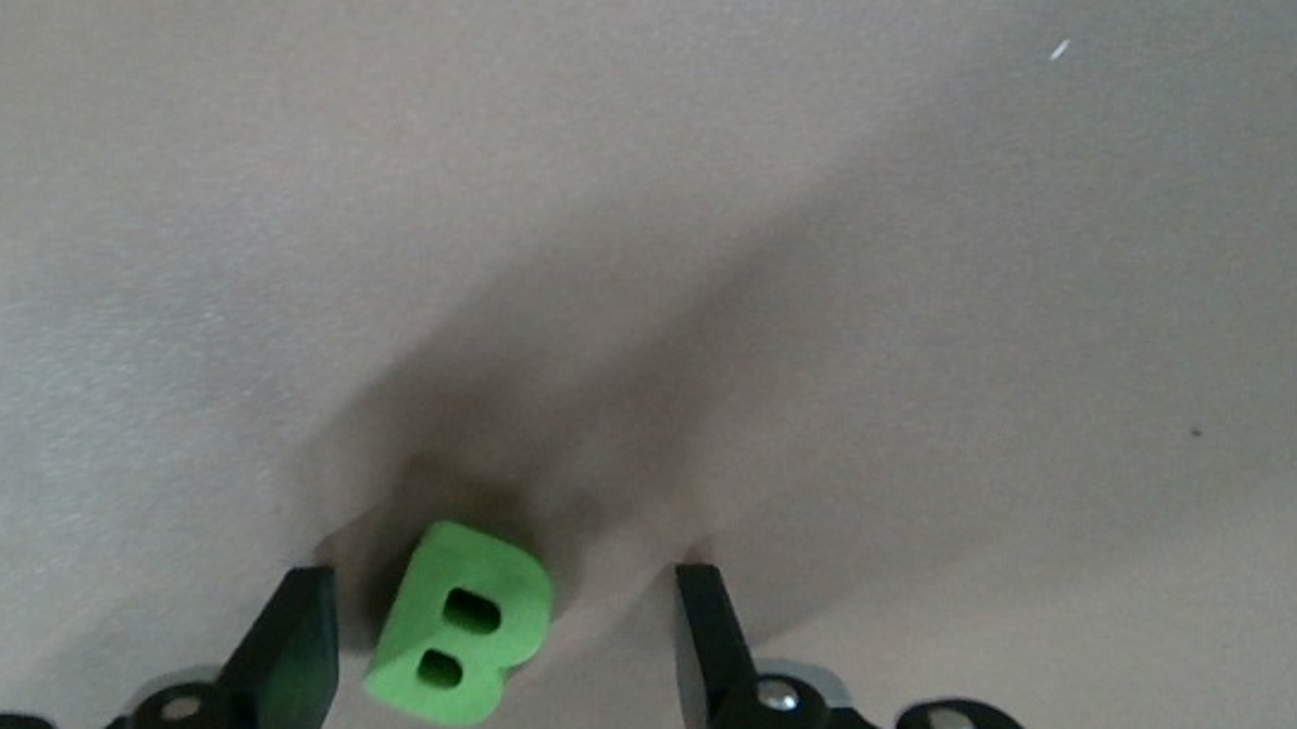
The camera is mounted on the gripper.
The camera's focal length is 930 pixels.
The breadth of the green B-shaped letter is about 2.4 cm.
Looking through the camera, the green B-shaped letter is about 15.2 cm away.
